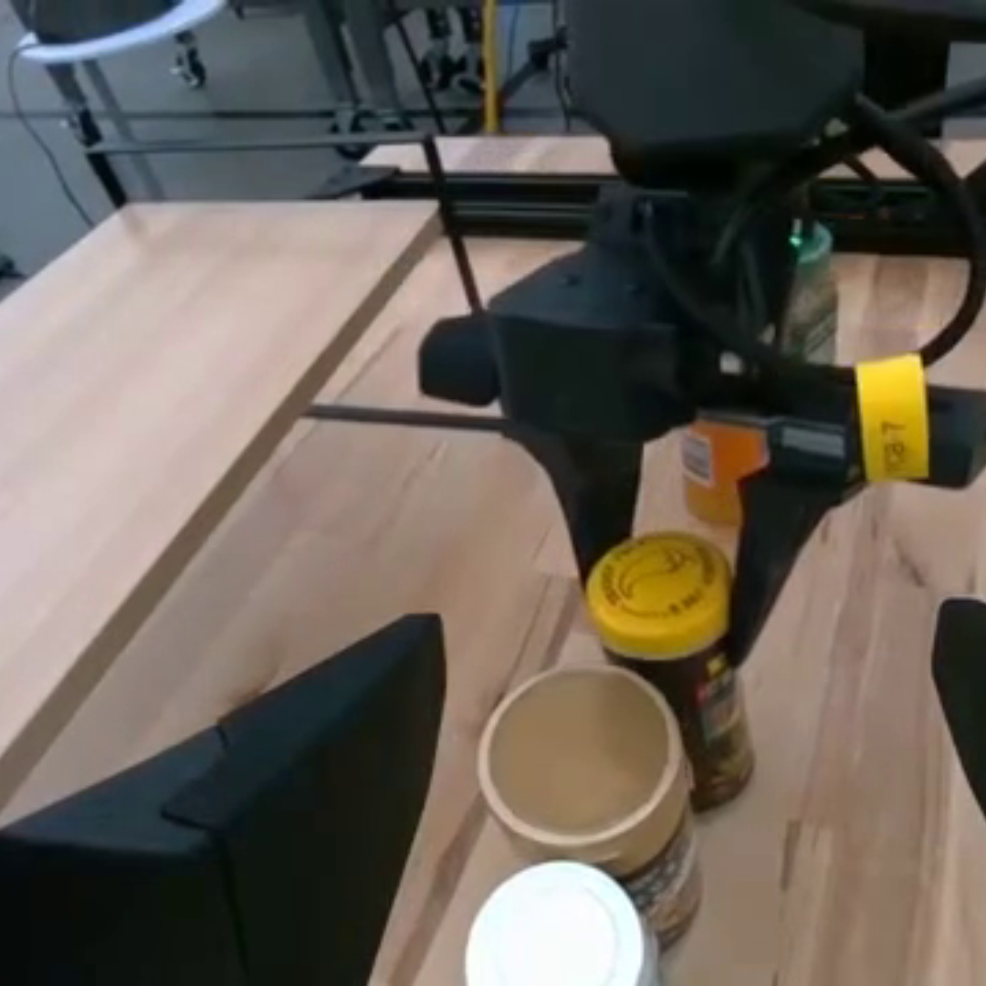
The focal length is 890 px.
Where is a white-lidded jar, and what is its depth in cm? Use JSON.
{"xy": [557, 929], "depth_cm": 22.0}
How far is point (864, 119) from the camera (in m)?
0.212
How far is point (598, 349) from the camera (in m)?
0.209
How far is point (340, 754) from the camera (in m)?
0.080
